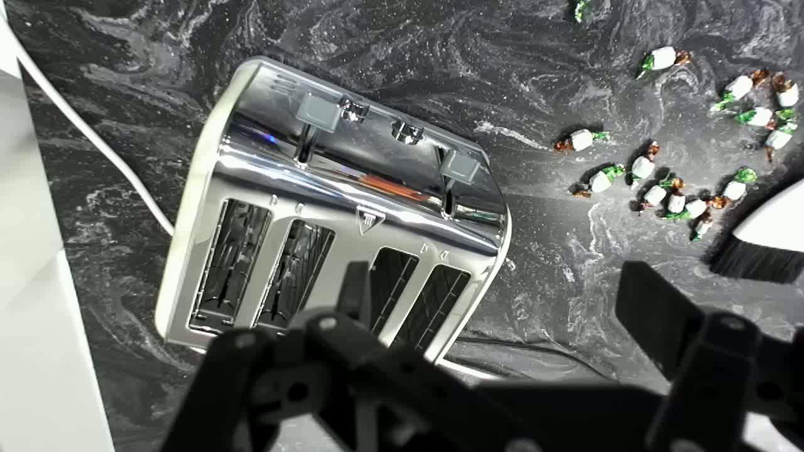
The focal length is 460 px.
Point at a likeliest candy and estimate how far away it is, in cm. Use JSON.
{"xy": [662, 58], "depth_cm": 48.0}
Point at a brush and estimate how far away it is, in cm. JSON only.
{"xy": [760, 256], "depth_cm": 64.0}
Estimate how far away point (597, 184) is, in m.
0.551
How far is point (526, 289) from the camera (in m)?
0.643
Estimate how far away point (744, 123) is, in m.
0.543
